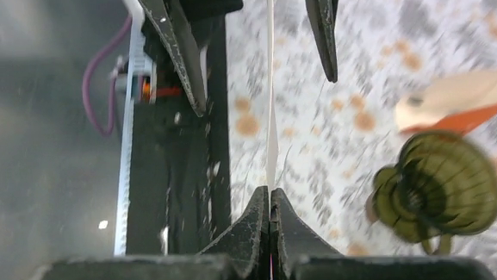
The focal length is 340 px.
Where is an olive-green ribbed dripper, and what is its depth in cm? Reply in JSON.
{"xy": [441, 189], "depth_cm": 36.7}
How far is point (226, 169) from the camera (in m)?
0.517
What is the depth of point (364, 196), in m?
0.525
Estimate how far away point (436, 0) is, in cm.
74.1
